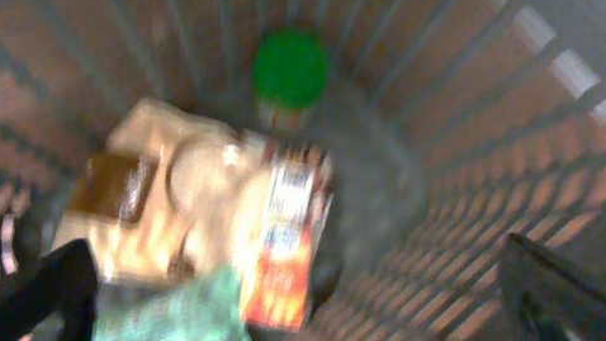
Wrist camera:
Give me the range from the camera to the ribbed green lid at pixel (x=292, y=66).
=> Approx. 36.9 centimetres.
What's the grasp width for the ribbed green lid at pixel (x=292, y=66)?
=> Approx. 6.6 centimetres.
